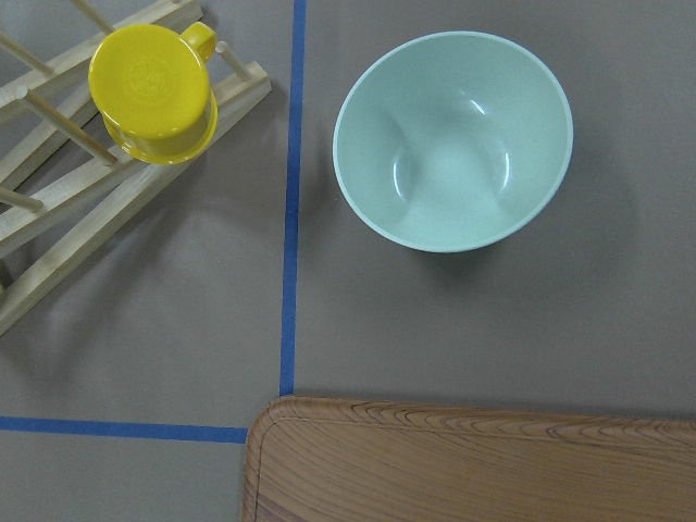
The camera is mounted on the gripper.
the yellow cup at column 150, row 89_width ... 6.7 cm
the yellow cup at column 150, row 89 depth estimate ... 29.5 cm
